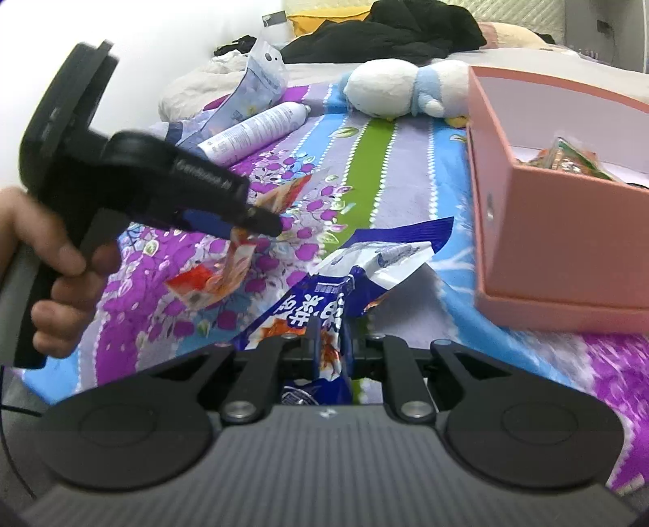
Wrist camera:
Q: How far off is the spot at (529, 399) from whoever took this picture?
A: ~5.1 centimetres
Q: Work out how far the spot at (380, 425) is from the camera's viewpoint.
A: ~5.2 centimetres
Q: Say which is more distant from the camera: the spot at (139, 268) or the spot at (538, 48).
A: The spot at (538, 48)
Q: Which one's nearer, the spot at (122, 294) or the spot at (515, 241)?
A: The spot at (515, 241)
